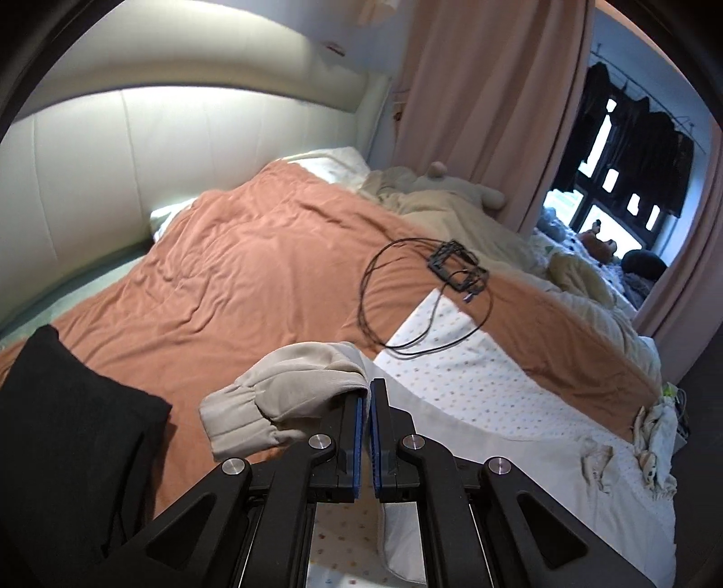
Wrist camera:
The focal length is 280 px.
Point (330, 424) from point (550, 336), distance? Give it in mm.
Answer: 684
What's the depth of point (546, 355) in this frame? Give it in mm.
Answer: 570
which is deeper point (593, 277) or point (336, 234)
Answer: point (593, 277)
